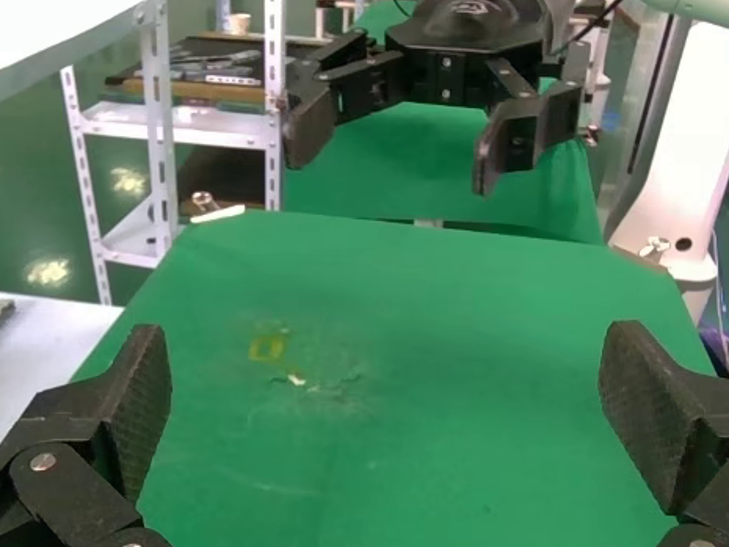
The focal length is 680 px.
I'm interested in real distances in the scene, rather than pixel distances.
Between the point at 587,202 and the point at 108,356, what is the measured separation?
963 mm

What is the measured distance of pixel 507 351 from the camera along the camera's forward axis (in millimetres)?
671

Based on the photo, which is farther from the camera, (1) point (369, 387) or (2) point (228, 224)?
(2) point (228, 224)

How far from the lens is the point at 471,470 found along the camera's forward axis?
534 mm

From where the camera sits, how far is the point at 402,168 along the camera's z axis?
1.374m

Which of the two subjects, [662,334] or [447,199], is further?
[447,199]

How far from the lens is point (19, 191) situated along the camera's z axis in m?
2.643

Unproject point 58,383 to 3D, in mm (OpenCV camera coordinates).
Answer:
(-344, 123, 747)

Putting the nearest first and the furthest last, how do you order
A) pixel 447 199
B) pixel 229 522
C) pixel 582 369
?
1. pixel 229 522
2. pixel 582 369
3. pixel 447 199

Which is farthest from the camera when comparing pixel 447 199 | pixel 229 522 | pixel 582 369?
pixel 447 199

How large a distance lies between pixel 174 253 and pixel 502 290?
0.375m

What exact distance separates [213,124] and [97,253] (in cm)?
44.7

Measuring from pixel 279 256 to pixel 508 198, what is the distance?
717 millimetres

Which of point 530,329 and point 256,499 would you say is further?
point 530,329

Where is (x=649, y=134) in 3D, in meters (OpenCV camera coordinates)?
(0.730, -0.358, 1.792)

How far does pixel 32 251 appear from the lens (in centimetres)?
227.6

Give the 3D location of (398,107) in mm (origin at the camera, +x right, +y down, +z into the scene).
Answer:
(63, -316, 1316)

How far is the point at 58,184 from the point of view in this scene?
272.2 cm

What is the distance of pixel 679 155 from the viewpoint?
1814mm

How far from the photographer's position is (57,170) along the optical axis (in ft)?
9.308

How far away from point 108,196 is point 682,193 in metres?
1.990

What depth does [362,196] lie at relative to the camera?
141.0 cm

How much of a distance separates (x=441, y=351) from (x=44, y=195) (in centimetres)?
241.6
